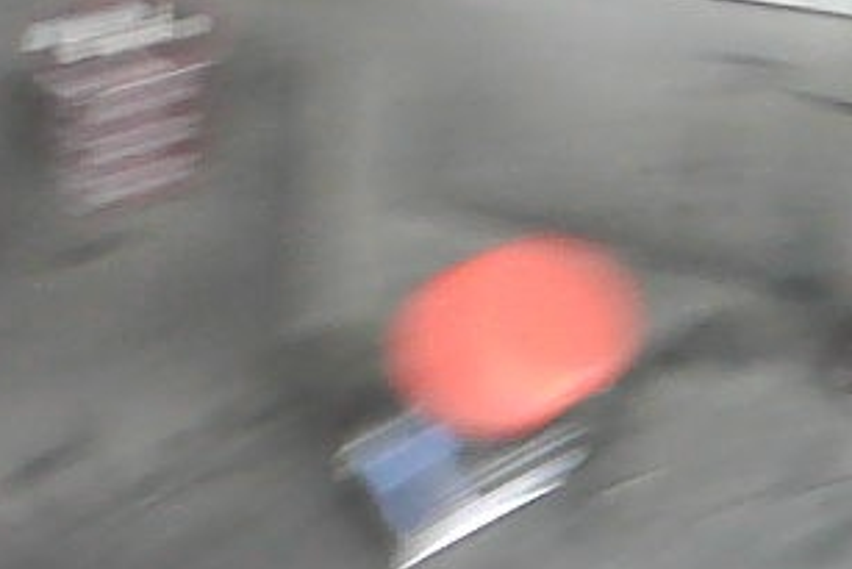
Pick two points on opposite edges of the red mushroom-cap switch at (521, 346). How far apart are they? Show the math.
Actual size ≈ 3.8 cm
Opposite edges: (475, 255), (556, 416)
Size in pixels = √((556 − 475)² + (416 − 255)²) = 180 px
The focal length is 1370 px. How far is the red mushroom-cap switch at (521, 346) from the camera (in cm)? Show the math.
Distance from the camera = focal length × actual size ÷ size in pixels = 1370 × 3.8 ÷ 180 = 28.9 cm
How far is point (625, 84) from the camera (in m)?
0.406
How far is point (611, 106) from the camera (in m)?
0.402
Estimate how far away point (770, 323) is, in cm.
37.1
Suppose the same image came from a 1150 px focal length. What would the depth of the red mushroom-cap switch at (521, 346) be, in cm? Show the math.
Distance from the camera = focal length × actual size ÷ size in pixels = 1150 × 3.8 ÷ 180 = 24.3 cm
